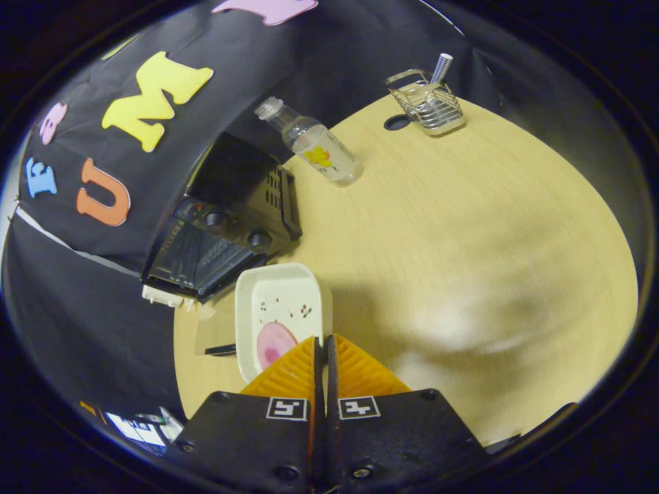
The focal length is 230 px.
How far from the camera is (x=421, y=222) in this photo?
0.24 m

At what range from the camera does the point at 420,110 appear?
0.753 ft

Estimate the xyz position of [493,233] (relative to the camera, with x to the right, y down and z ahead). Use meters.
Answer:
(0.169, -0.017, 0.178)

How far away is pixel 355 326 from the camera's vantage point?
0.23m

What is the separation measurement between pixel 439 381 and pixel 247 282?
230 millimetres

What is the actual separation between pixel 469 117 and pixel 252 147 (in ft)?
1.33

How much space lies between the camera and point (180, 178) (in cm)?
55.9

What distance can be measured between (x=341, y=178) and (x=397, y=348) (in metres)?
0.27

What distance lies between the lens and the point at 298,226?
0.37 m

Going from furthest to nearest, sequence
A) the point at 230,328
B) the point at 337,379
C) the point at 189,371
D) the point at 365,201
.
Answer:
the point at 189,371
the point at 230,328
the point at 365,201
the point at 337,379

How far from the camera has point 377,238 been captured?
10.54 inches

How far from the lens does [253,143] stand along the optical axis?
21.17 inches

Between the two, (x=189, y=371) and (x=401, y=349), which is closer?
(x=401, y=349)

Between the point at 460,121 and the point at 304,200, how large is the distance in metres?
0.31

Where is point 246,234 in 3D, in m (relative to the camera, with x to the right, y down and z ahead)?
(-0.115, -0.020, 0.288)

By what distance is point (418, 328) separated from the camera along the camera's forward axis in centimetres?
19.2

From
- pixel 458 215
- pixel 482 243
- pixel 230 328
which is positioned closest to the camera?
pixel 482 243

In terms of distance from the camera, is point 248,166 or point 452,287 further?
point 248,166

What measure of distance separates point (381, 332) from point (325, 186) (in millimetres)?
281

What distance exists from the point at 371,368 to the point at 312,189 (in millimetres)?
353

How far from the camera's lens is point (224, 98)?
1.294 ft

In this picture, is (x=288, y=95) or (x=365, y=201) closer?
(x=365, y=201)

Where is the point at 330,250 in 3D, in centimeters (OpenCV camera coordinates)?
(0.2, 0.5, 30.6)
